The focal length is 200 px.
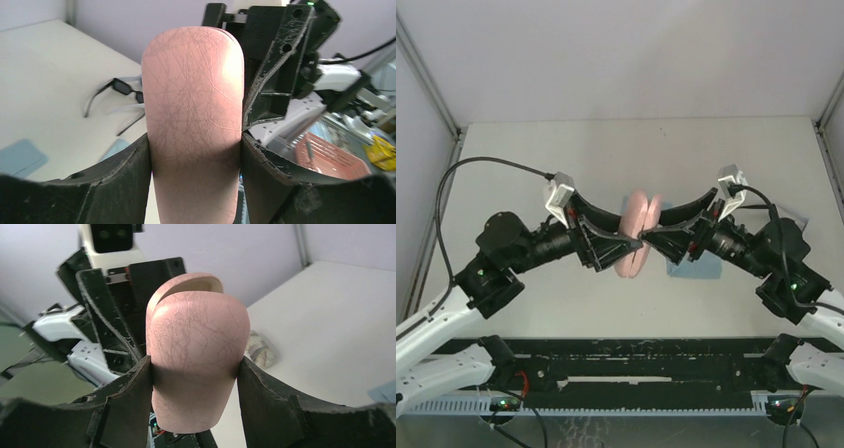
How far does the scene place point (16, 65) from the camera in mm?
541

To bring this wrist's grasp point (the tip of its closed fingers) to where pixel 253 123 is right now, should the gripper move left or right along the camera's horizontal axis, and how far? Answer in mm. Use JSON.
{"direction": "right", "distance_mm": 45}

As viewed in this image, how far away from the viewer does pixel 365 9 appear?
58.4 centimetres

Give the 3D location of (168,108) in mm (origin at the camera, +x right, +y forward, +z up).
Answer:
(-18, 117, 3)

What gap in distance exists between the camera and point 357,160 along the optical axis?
32.32 inches

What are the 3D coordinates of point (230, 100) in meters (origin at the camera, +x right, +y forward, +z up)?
(0.018, 0.119, 0.008)

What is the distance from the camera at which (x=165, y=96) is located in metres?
0.116

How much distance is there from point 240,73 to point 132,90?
0.554m

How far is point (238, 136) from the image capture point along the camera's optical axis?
0.128 metres

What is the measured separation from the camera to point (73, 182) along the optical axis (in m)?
0.061

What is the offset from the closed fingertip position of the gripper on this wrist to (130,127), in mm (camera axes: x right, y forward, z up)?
(-190, 413, -22)

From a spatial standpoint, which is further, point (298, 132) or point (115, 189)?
point (298, 132)

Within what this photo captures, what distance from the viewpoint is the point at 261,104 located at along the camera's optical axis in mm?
176

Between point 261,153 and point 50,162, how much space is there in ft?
1.539

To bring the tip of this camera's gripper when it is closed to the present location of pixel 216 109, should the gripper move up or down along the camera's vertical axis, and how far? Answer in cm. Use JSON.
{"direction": "up", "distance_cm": 1.9}

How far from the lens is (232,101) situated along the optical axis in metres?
0.120

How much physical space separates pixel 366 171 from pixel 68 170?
100.8cm

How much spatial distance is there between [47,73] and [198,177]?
0.640m

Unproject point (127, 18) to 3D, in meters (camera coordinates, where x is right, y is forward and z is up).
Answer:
(-0.269, 0.748, 0.356)

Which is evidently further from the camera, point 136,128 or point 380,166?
point 380,166

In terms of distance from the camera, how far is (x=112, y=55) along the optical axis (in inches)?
29.65

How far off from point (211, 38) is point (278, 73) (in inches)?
4.01

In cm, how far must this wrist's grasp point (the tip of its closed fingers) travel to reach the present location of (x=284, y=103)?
9.3

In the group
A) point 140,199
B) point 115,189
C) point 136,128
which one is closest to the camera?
point 115,189

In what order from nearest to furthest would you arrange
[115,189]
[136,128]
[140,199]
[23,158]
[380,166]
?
1. [115,189]
2. [140,199]
3. [23,158]
4. [136,128]
5. [380,166]

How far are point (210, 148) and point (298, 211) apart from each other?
6.3 centimetres

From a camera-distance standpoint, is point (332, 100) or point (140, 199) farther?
point (332, 100)
